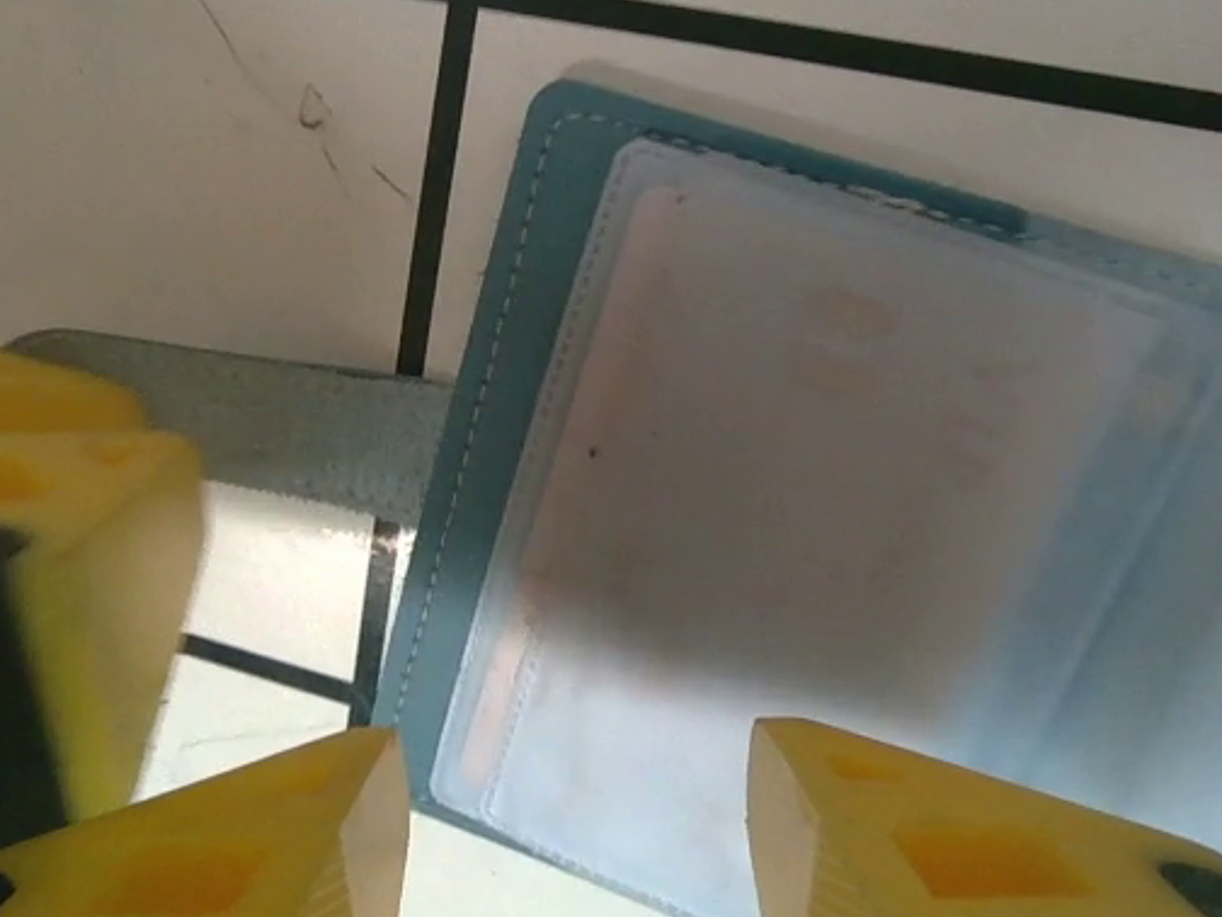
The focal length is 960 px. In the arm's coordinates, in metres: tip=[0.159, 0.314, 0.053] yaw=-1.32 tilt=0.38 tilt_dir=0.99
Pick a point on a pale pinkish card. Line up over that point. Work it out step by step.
Pale pinkish card: pixel (820, 486)
Spot straight below the gripper: (638, 642)
Gap right in the image ≈ 0.022 m
Gap up in the image ≈ 0.022 m
Image right, in the arm's axes = (cos(yaw), sin(yaw)) = (cos(-1.32), sin(-1.32)) = (0.248, -0.969)
Image up, in the arm's axes = (-sin(yaw), cos(yaw)) = (0.969, 0.248)
Move = gap right × image right + gap up × image up = 0.022 × (0.248, -0.969) + 0.022 × (0.969, 0.248) = (0.027, -0.016) m
New position = tip + move = (0.159, 0.314) + (0.027, -0.016) = (0.186, 0.298) m
Distance to move = √(0.027² + (-0.016)²) = 0.031 m
Already lined up (within 0.02 m)? 0.031 ≥ 0.02, so no
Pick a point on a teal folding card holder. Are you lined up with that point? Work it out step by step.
Teal folding card holder: pixel (527, 316)
Spot straight below the gripper: (638, 642)
Gap right in the image ≈ -0.014 m
Gap up in the image ≈ 0.043 m
Image right, in the arm's axes = (cos(yaw), sin(yaw)) = (cos(-1.32), sin(-1.32)) = (0.248, -0.969)
Image up, in the arm's axes = (-sin(yaw), cos(yaw)) = (0.969, 0.248)
Move = gap right × image right + gap up × image up = -0.014 × (0.248, -0.969) + 0.043 × (0.969, 0.248) = (0.038, 0.024) m
New position = tip + move = (0.159, 0.314) + (0.038, 0.024) = (0.197, 0.338) m
Distance to move = √(0.038² + 0.024²) = 0.045 m
Lined up (within 0.02 m)? 0.045 ≥ 0.02, so no
